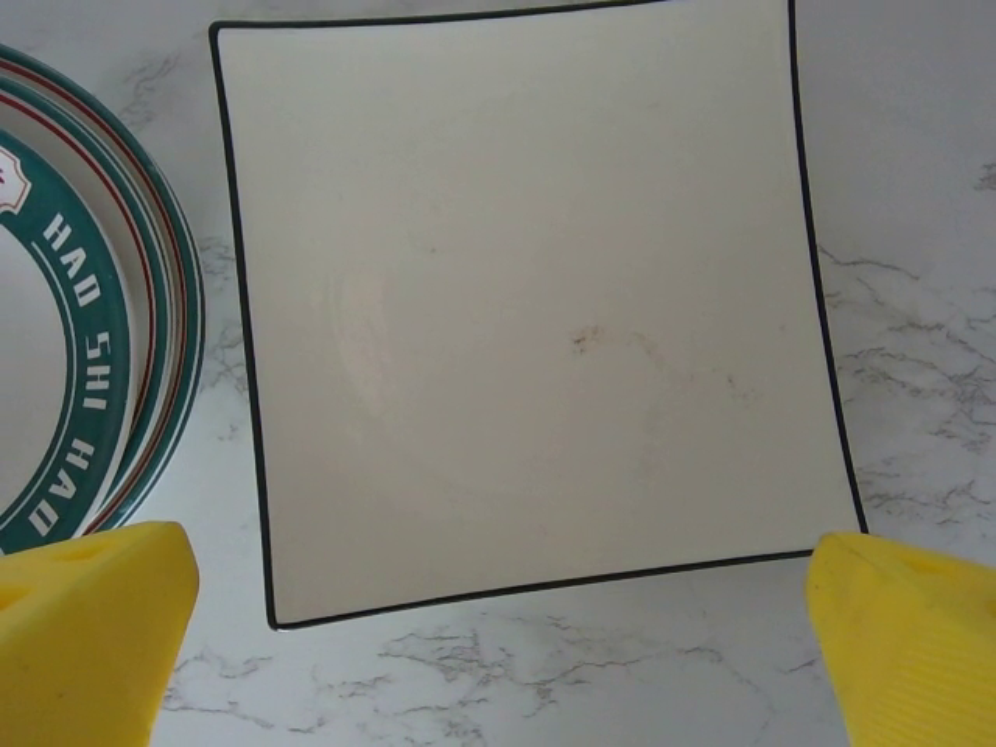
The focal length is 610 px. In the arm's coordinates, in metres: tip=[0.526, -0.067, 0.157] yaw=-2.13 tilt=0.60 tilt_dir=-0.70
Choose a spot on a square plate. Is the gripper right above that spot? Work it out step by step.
Square plate: at (529, 313)
Going straight down, the gripper lands at: (470, 476)
Error right in the picture ≈ 0.023 m
Error up in the picture ≈ 0.064 m
Picture right, in the arm's axes = (cos(yaw), sin(yaw)) = (cos(-2.13), sin(-2.13)) = (-0.531, -0.848)
Picture up, in the arm's axes = (-sin(yaw), cos(yaw)) = (0.848, -0.531)
Move = error right × picture right + error up × picture up = 0.023 × (-0.531, -0.848) + 0.064 × (0.848, -0.531) = (0.042, -0.053) m
New position = tip + move = (0.526, -0.067) + (0.042, -0.053) = (0.568, -0.120) m
Length of the move = √(0.042² + (-0.053)²) = 0.068 m
Lined up (within 0.02 m)? 0.068 ≥ 0.02, so no
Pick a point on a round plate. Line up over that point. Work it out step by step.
Round plate: at (115, 335)
Going straight down, the gripper lands at: (470, 476)
Error right in the picture ≈ -0.113 m
Error up in the picture ≈ 0.047 m
Picture right, in the arm's axes = (cos(yaw), sin(yaw)) = (cos(-2.13), sin(-2.13)) = (-0.531, -0.848)
Picture up, in the arm's axes = (-sin(yaw), cos(yaw)) = (0.848, -0.531)
Move = error right × picture right + error up × picture up = -0.113 × (-0.531, -0.848) + 0.047 × (0.848, -0.531) = (0.100, 0.071) m
New position = tip + move = (0.526, -0.067) + (0.100, 0.071) = (0.626, 0.004) m
Length of the move = √(0.100² + 0.071²) = 0.123 m
Lined up before the move (within 0.02 m)? 0.123 ≥ 0.02, so no
